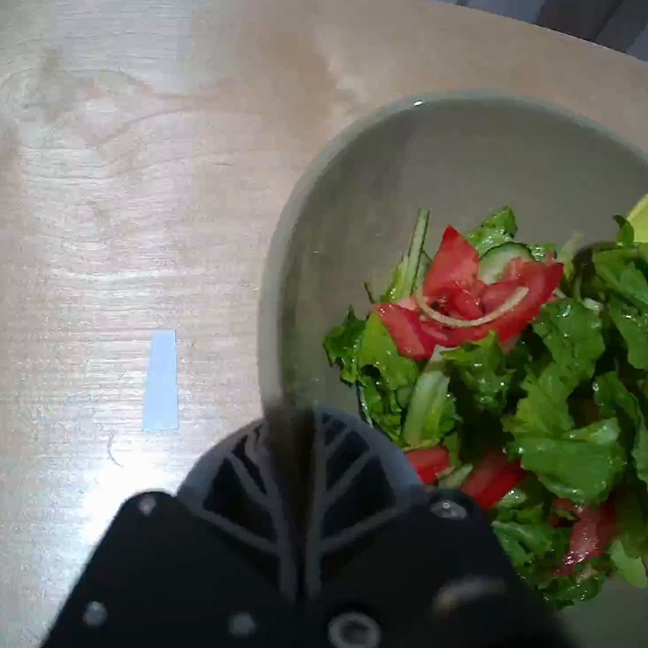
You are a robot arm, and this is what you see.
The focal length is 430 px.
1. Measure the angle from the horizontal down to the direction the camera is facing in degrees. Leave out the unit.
63
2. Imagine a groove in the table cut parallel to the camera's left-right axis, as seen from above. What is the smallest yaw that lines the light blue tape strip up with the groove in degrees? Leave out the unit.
82
